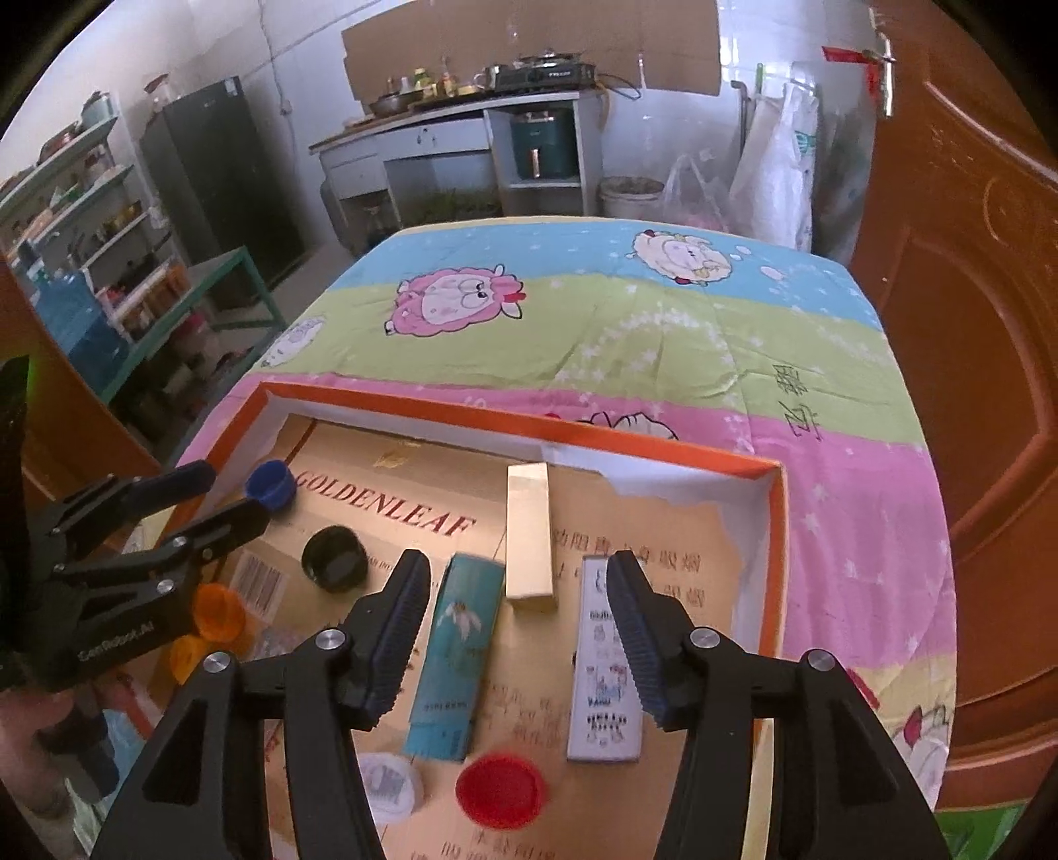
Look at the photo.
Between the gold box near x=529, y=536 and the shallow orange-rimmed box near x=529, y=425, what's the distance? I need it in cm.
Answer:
4.9 cm
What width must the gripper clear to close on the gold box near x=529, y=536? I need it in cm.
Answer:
1.8 cm
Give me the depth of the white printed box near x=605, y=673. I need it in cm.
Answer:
12.4 cm
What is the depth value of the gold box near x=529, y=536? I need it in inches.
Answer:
6.2 in
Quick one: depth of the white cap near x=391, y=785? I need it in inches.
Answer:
4.1 in
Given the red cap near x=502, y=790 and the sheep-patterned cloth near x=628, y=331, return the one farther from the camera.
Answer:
the sheep-patterned cloth
